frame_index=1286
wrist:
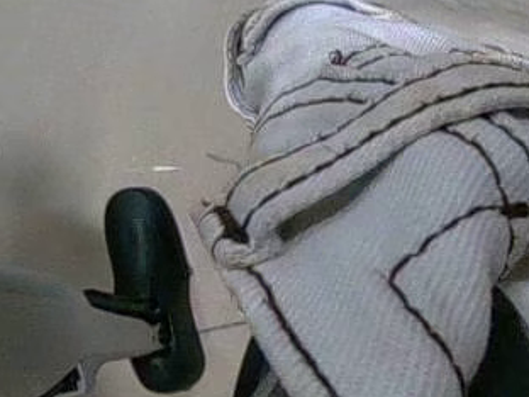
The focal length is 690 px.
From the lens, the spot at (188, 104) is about 62.6 cm away.
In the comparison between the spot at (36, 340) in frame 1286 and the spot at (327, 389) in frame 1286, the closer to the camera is the spot at (327, 389) in frame 1286.
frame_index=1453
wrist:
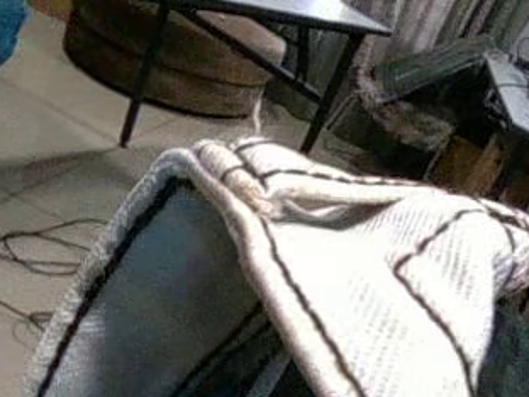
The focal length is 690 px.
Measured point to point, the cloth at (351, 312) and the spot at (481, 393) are 1.5 cm apart.
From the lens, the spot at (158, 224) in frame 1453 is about 9.9 cm away.
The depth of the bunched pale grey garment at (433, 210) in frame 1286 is 6.3 cm.
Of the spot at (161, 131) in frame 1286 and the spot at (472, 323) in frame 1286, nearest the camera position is the spot at (472, 323) in frame 1286.
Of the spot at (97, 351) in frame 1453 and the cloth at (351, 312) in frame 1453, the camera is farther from the spot at (97, 351) in frame 1453.
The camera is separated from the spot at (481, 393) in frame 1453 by 6.4 cm.
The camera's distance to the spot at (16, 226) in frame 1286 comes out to 67.7 cm.
